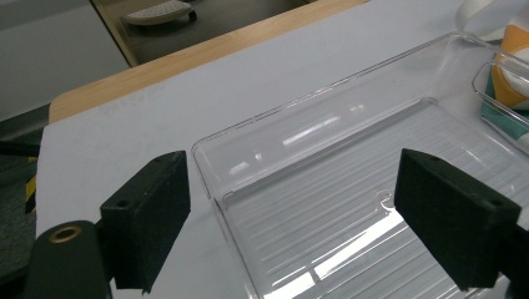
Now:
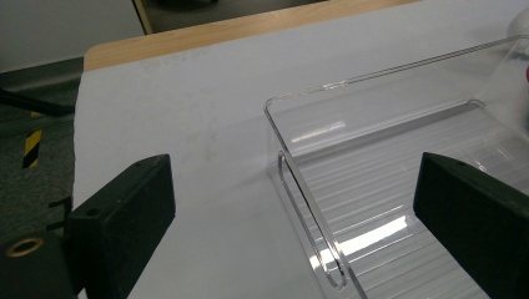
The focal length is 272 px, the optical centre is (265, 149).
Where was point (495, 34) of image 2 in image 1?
[448, 23]
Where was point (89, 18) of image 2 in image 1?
[71, 57]
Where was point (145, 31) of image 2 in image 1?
[128, 62]
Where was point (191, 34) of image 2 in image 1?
[150, 69]
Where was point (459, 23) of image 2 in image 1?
[412, 16]
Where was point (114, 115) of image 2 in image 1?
[74, 166]
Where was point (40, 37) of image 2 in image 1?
[28, 84]
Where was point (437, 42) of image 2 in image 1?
[390, 41]
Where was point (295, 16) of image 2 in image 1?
[251, 34]
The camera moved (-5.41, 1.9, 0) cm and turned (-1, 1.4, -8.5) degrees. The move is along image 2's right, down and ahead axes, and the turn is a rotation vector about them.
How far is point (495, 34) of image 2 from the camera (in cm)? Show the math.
In image 1: (448, 23)
Lens distortion: small
With the camera's turn undone = (448, 23) rotated by (1, -1.4, 8.5) degrees = (456, 47)
Disparity in x = 456 - 495 = -39 px
Pixels from centre = 456 - 265 = 191 px
Depth = (focal length * move right - pixels from centre * move ahead) / disparity = (272 * (-5.41) - 191 * 0) / (-39) = (-1471.52 - 0) / (-39) = -1471.52 / (-39) = 37.7 cm
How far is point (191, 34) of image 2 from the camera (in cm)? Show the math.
In image 1: (150, 69)
Lens distortion: small
With the camera's turn undone = (150, 69) rotated by (1, -1.4, 8.5) degrees = (155, 46)
Disparity in x = 155 - 191 = -36 px
Pixels from centre = 155 - 265 = -110 px
Depth = (focal length * move right - pixels from centre * move ahead) / disparity = (272 * (-5.41) - (-110) * 0) / (-36) = (-1471.52 - 0) / (-36) = -1471.52 / (-36) = 40.9 cm
